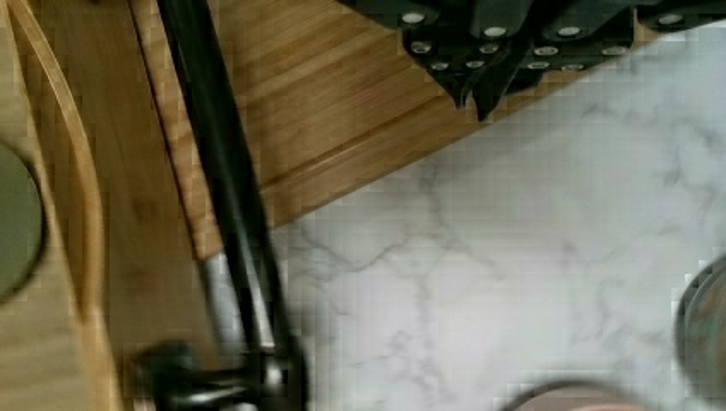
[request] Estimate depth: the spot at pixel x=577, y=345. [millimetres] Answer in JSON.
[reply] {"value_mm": 293}
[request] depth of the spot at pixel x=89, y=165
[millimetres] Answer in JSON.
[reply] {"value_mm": 224}
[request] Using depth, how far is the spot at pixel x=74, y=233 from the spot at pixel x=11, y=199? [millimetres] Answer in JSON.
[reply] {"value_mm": 115}
